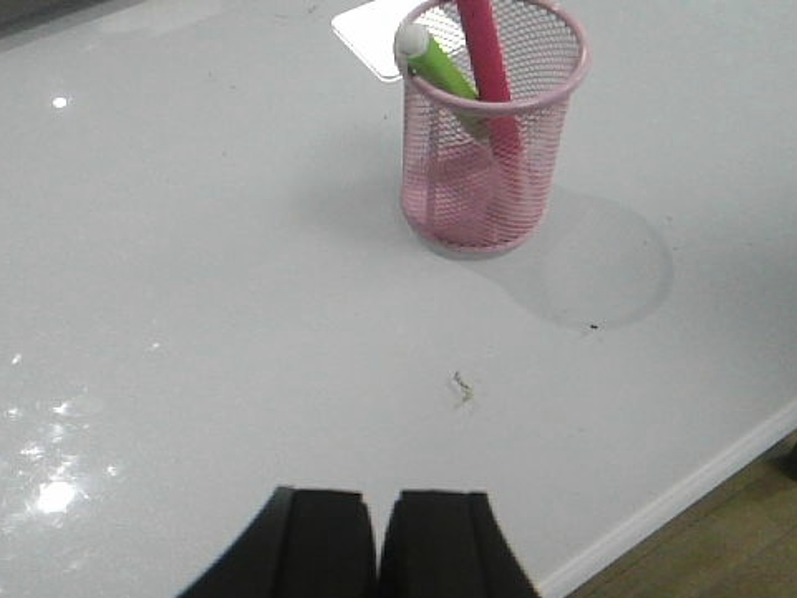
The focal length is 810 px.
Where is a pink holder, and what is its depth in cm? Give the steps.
Position in the image: (478, 158)
Opposite edges: (405, 126), (562, 126)
Apparent span = 562 - 405 = 157 px
Actual span ≈ 7.3 cm
Distance from the camera = focal length * actual span / apparent span = 810 * 7.3 / 157 = 37.7 cm
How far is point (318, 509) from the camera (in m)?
0.108
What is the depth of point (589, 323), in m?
0.406
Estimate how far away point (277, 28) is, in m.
0.537
